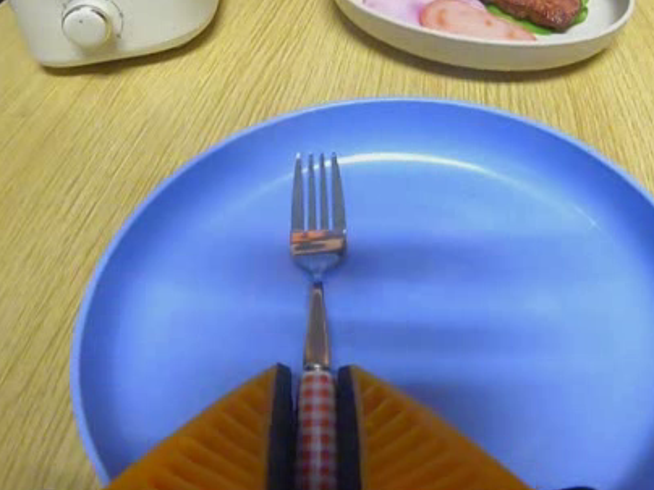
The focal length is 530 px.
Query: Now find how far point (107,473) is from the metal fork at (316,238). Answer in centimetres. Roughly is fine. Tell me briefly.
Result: approx 12 cm
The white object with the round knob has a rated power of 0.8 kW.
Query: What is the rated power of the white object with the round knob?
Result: Its rated power is 0.8 kW.
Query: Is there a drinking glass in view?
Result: No
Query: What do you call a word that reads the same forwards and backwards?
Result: It is called a palindrome.
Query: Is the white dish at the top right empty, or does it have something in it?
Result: It has what looks like food in it.
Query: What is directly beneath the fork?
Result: A blue plate
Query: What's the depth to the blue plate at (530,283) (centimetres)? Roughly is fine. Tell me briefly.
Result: Close to 18 cm.
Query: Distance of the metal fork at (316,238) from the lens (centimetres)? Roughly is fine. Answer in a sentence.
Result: The depth is 19 cm.
